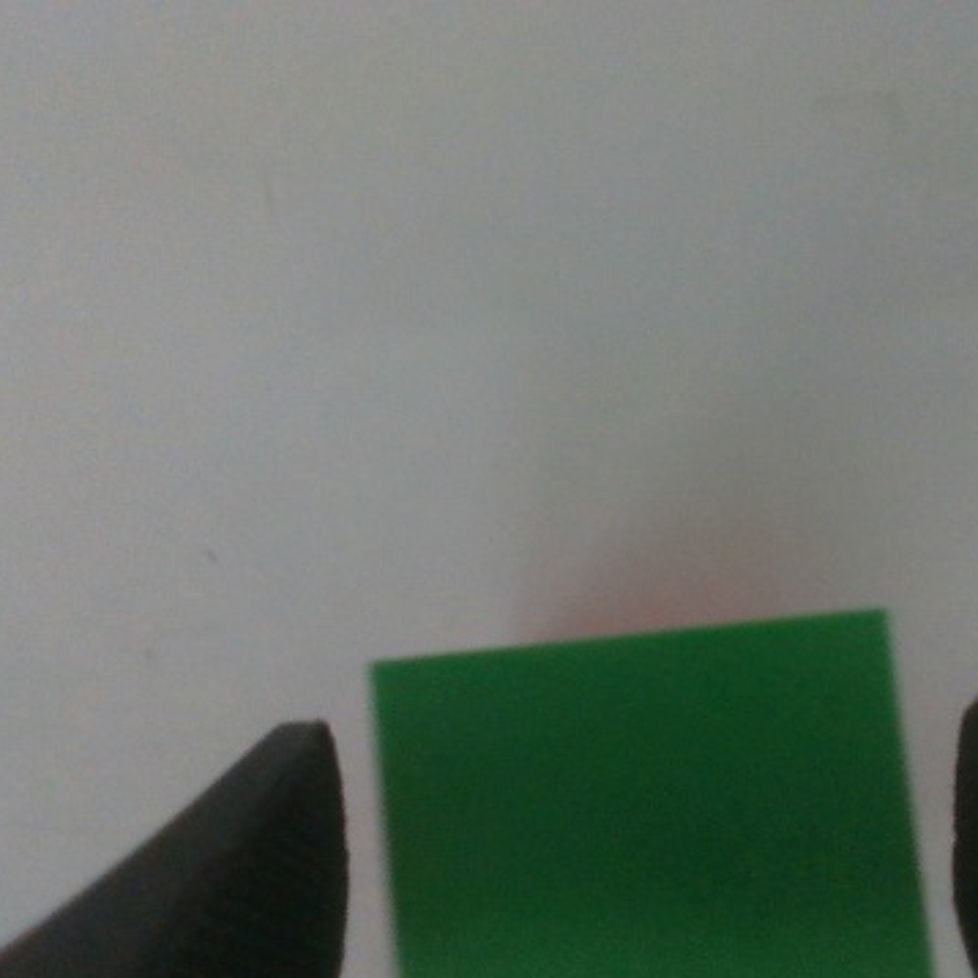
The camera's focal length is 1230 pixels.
Operator: Could you estimate how far the green cube is from the fingertips of the gripper? Measure in centimetres.
Robot: Measured at the fingertips, my distance to the green cube is 0.6 cm.
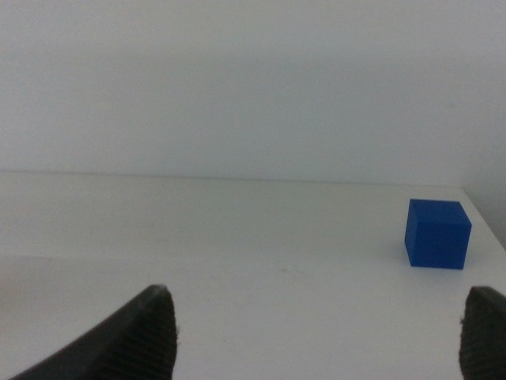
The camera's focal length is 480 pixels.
Operator: Could you estimate how far the blue cube is from the fingertips of the gripper? Measure in centimetres.
Robot: Measured at the fingertips, my distance to the blue cube is 37.5 cm.
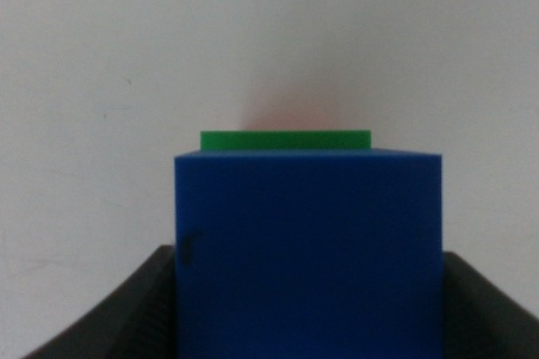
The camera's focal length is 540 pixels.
Operator: Could you estimate how far the blue cube located at (308, 252) is from the fingertips of the gripper? Measure in centimetres.
Robot: Measured at the fingertips, my distance to the blue cube located at (308, 252) is 2.0 cm.
